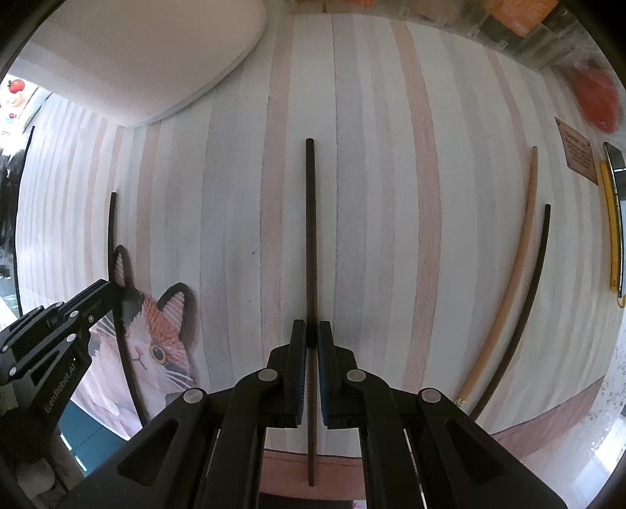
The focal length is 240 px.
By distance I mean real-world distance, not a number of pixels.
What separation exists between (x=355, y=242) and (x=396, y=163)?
1.90 inches

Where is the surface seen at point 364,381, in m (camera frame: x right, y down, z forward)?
(0.017, 0.040, 0.072)

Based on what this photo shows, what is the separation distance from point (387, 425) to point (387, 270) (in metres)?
0.084

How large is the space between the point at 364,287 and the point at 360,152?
0.071 metres

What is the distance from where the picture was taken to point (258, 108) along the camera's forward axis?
0.389 feet

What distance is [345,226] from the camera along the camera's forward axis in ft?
0.400

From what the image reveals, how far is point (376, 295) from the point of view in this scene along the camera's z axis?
125 millimetres

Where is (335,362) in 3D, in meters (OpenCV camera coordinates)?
(0.009, 0.040, 0.089)

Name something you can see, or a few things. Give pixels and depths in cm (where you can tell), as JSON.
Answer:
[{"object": "yellow strip", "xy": [612, 227]}, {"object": "tan chopstick", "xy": [514, 282]}, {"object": "dark brown chopstick", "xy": [310, 234], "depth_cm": 12.4}, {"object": "cat-shaped mat", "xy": [156, 336]}]

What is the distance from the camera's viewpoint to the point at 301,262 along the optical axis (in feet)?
0.414

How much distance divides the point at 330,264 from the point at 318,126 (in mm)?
75

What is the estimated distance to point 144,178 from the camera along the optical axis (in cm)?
13.0

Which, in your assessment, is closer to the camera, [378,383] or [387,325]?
[378,383]

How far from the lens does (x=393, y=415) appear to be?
54 mm

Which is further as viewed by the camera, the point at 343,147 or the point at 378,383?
the point at 343,147

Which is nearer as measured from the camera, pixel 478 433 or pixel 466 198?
pixel 478 433

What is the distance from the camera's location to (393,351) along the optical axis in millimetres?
128

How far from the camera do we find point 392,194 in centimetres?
11.7
